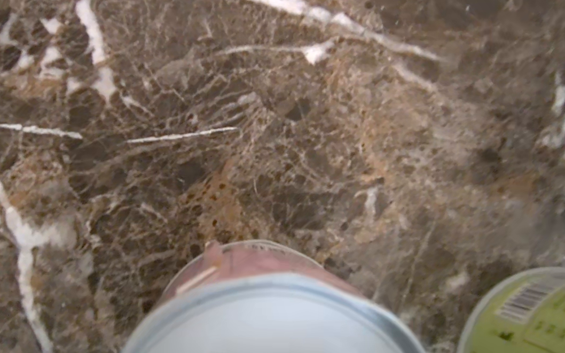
camera proximity the point at 54,146 vs the point at 414,68: The point at 54,146.
3D dist the point at 36,130 to the point at 316,117: 10.4 cm.
the point at 65,51 camera depth: 12.5 cm.
